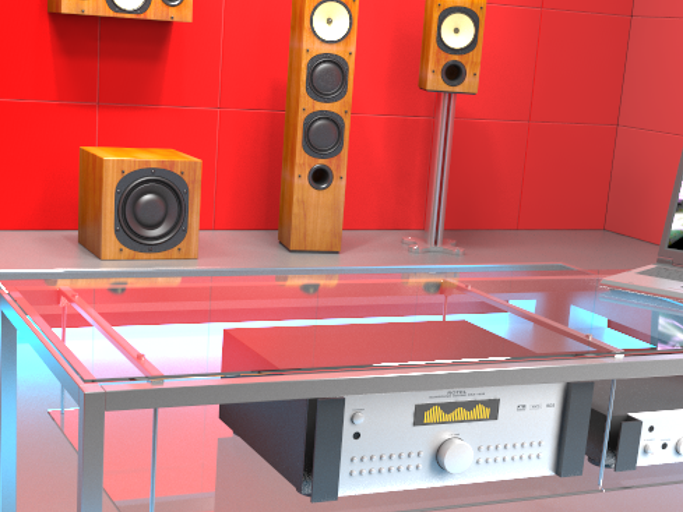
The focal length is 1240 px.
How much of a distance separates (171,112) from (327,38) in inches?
29.7

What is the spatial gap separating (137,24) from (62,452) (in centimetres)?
226

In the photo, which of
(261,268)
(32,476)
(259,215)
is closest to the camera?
(32,476)

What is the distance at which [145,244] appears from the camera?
4753 mm

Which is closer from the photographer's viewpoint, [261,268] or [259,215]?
[261,268]

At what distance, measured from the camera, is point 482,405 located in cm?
170

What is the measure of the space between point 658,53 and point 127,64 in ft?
7.88

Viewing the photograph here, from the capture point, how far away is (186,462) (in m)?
1.76

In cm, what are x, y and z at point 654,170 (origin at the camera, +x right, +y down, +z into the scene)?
(143, -38, 572)

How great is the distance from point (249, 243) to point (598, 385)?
3.07 metres

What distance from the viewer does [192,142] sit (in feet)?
16.7

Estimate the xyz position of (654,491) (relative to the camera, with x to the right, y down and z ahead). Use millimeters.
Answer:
(811, 611, 3172)

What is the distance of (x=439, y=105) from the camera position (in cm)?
502

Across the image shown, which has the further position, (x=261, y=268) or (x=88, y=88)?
(x=88, y=88)

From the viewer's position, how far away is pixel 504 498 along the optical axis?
171cm

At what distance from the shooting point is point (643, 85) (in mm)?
5798

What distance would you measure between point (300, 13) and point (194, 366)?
3.38 m

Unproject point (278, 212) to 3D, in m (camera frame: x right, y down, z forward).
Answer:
(-0.27, -0.18, 5.31)

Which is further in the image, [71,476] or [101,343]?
[71,476]

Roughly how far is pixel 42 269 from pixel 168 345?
267 centimetres

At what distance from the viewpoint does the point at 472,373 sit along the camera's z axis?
1.63 m

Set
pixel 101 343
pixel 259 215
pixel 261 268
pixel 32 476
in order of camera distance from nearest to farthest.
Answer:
pixel 101 343 < pixel 32 476 < pixel 261 268 < pixel 259 215

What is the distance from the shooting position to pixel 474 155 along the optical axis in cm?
567
